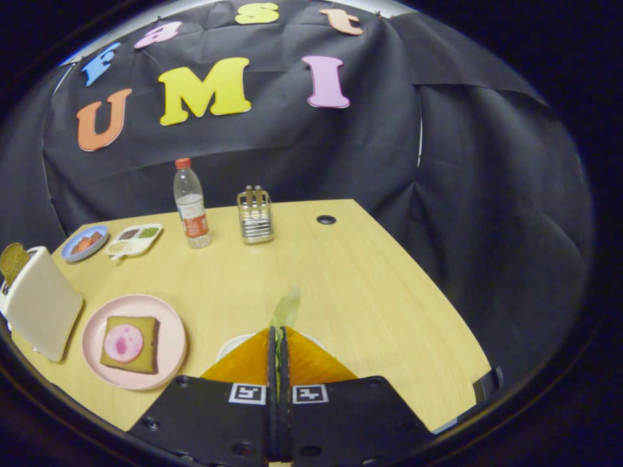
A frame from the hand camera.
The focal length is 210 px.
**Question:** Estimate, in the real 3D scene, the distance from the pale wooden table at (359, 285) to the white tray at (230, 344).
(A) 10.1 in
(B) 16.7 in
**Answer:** A

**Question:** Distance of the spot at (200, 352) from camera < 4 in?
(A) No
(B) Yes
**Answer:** A

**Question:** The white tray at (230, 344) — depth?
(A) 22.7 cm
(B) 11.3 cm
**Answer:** A

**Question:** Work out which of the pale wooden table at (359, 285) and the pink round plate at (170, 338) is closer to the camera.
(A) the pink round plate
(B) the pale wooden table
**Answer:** A

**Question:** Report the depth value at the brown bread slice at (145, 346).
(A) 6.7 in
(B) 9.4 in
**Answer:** A

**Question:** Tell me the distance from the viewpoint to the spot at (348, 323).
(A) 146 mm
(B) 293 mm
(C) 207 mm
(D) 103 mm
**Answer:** B

